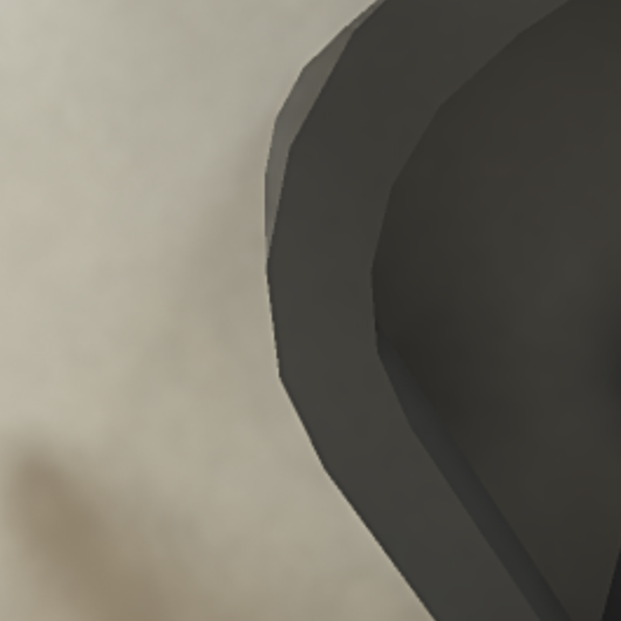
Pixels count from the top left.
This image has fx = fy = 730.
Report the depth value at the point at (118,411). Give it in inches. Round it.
5 in
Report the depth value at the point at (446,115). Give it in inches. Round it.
4 in
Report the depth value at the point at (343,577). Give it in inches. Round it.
5 in
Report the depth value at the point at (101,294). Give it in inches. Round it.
5 in
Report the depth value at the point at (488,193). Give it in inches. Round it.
5 in
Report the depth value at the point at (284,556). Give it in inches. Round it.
5 in
